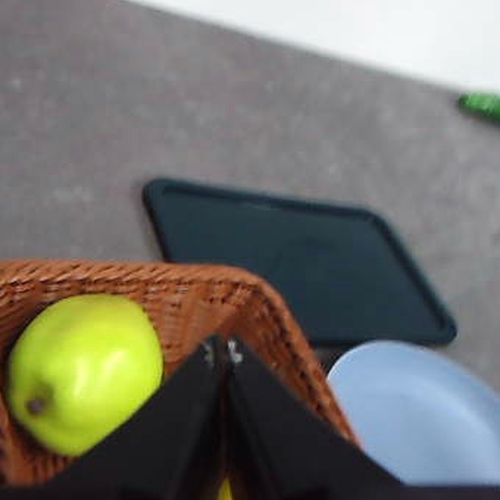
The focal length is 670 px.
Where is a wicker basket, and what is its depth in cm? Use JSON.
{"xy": [190, 302], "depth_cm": 40.7}
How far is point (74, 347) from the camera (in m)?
0.30
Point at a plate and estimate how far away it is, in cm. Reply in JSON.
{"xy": [428, 421], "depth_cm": 49.6}
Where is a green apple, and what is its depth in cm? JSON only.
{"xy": [86, 362], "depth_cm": 29.7}
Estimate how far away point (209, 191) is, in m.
0.57
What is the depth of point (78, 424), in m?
0.29
